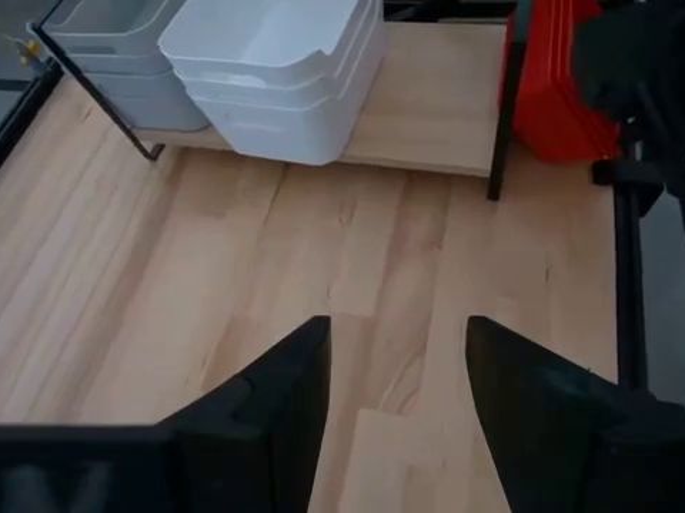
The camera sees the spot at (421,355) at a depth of 38.8 centimetres.
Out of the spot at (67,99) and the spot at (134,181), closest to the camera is the spot at (134,181).
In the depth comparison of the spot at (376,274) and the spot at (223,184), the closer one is the spot at (376,274).
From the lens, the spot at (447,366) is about 38.0 centimetres away.
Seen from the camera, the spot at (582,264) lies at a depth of 39.7 centimetres.
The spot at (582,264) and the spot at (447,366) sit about 15.2 centimetres from each other.
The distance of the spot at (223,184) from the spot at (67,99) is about 30.8 centimetres.
